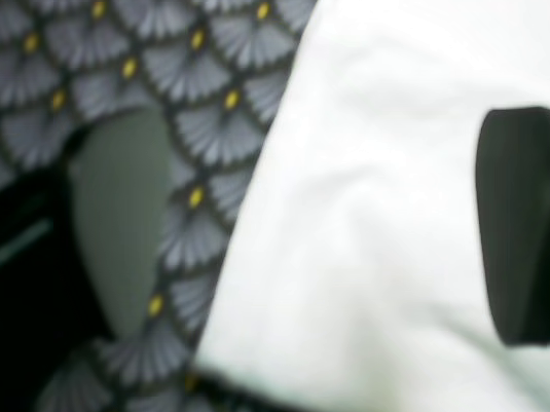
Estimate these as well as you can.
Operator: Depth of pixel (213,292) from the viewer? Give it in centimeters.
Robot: about 19.6 cm
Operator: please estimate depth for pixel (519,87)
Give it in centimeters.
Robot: about 20.3 cm
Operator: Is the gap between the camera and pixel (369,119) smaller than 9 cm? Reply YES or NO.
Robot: NO
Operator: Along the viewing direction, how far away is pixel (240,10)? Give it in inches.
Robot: about 8.3 in
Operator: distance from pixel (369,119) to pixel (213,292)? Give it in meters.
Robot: about 0.083 m
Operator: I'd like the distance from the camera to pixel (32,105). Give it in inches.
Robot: about 8.1 in
